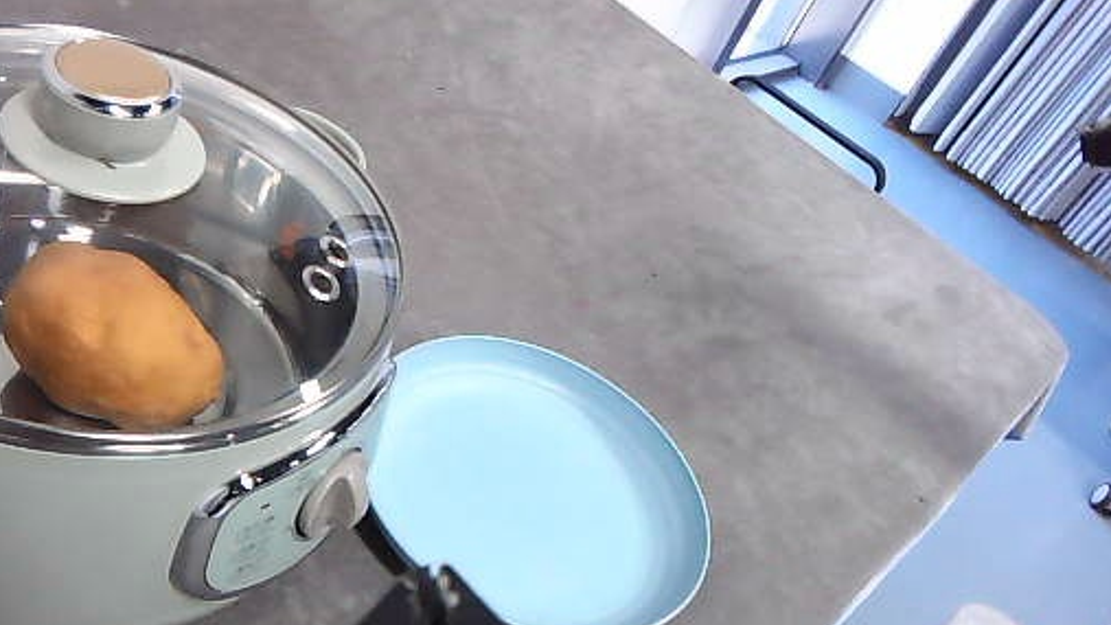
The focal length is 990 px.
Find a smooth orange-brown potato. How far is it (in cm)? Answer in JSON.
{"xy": [99, 330], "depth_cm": 37.7}
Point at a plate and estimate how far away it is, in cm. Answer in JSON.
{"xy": [524, 474], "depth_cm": 53.8}
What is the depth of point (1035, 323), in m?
0.891
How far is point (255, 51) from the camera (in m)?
0.774
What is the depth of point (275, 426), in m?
0.336
